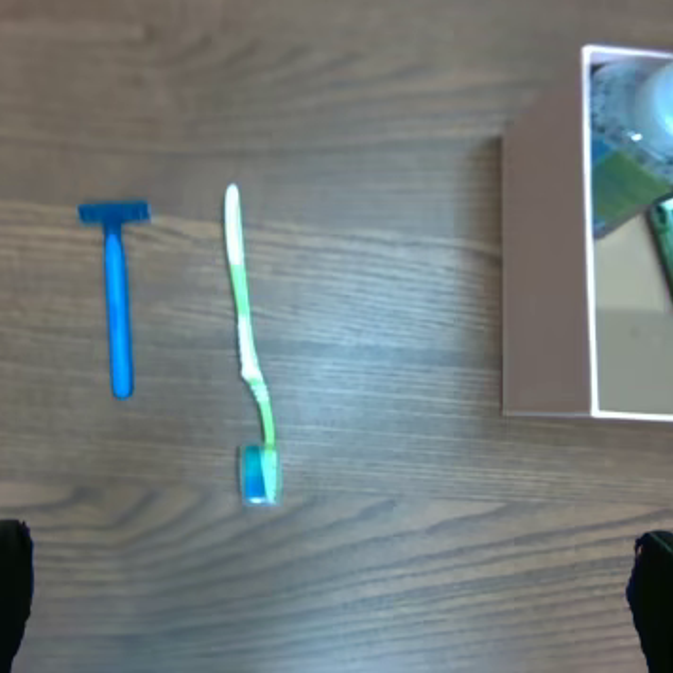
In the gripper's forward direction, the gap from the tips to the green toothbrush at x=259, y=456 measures 0.212 metres.
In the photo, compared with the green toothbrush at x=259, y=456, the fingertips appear lower.
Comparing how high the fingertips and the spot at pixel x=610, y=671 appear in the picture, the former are higher.
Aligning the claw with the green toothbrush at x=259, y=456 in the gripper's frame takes 0.042 metres to the left and 0.144 metres down.
